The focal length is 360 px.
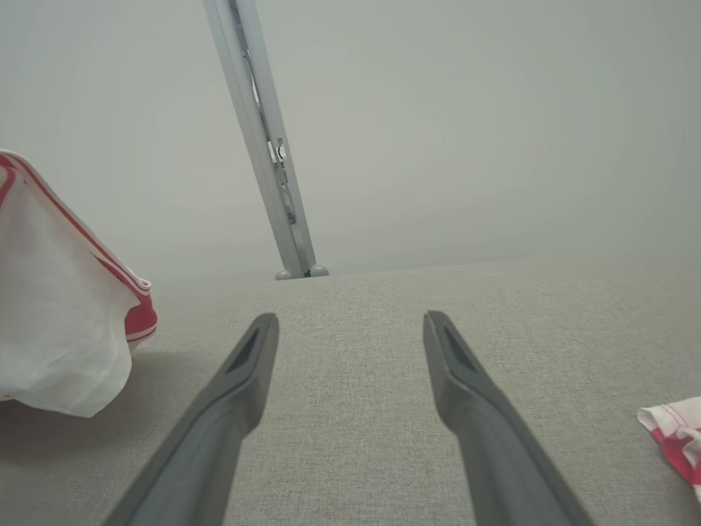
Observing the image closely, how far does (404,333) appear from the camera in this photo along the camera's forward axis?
32.5 centimetres

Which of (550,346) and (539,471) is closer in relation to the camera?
(539,471)

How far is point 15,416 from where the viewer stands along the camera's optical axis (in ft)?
0.98

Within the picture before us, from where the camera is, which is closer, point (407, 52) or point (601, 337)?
point (601, 337)

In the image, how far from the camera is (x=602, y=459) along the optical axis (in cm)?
20.0

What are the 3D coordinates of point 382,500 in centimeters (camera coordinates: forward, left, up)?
(19.6, -1.8, -13.7)

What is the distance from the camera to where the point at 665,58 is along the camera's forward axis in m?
0.53

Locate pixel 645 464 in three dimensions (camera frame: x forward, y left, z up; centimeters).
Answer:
(19.4, -17.0, -11.5)

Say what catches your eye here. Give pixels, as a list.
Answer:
- raised garment (17, 284)

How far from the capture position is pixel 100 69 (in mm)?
630

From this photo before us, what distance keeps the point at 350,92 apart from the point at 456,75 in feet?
0.55

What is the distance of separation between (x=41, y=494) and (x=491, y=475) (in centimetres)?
32.0

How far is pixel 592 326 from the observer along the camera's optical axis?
30.4cm

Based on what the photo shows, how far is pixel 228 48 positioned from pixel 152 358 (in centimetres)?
50.9

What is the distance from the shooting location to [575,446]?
21.0 centimetres

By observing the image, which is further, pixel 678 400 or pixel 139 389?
pixel 139 389

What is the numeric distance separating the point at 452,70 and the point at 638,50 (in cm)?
26.3

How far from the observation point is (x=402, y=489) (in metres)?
0.20
